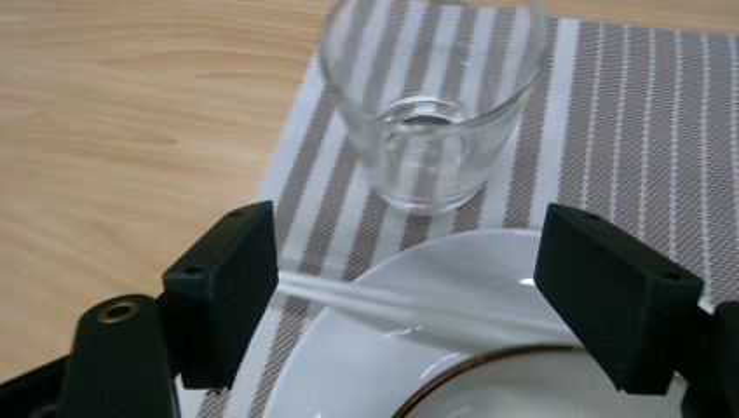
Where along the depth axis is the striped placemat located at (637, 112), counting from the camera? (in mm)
The camera is 193 mm from the striped placemat located at (637, 112).
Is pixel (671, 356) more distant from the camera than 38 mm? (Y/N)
Y.
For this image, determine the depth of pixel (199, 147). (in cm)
22.2 cm from the camera.
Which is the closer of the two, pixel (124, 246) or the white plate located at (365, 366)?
The white plate located at (365, 366) is nearer the lens.
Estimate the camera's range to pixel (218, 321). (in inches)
2.7 in from the camera.
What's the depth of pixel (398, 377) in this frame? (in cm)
Maybe 15.5 cm.
